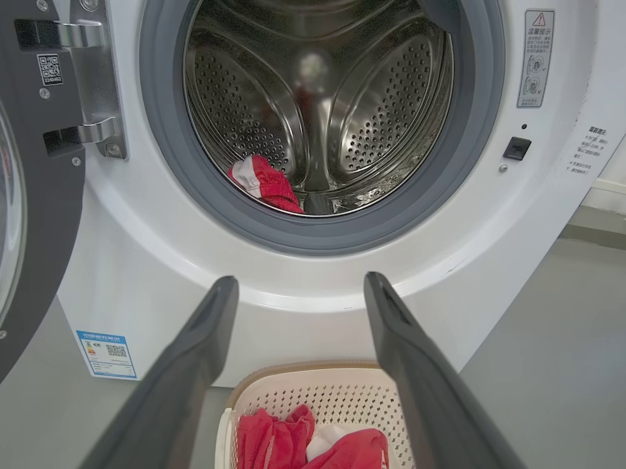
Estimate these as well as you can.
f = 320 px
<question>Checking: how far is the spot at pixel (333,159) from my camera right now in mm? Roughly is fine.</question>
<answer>Close to 648 mm.</answer>
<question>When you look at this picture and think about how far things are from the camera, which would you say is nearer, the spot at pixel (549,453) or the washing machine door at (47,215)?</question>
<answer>Pretty sure it's the washing machine door at (47,215).</answer>
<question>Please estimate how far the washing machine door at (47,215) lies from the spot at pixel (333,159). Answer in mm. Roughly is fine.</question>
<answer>Around 499 mm.</answer>
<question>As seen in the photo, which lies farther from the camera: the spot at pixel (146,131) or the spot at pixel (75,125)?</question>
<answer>The spot at pixel (146,131) is the more distant one.</answer>
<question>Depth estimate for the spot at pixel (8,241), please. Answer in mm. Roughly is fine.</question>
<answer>I'd estimate 207 mm.</answer>
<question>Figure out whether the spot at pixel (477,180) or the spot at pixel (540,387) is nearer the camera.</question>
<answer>The closer one is the spot at pixel (477,180).</answer>
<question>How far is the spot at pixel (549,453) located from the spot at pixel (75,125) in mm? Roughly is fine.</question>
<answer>I get 780 mm.</answer>
